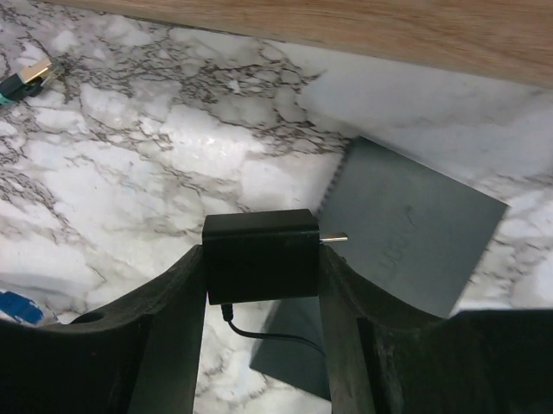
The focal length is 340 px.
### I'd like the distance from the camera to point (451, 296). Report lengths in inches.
8.0 in

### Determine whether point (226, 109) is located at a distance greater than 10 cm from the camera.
Yes

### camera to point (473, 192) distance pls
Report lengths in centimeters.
19.6 cm

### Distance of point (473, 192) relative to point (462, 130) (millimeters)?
46 mm

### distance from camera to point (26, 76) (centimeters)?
20.6 cm

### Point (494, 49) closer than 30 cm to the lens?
Yes

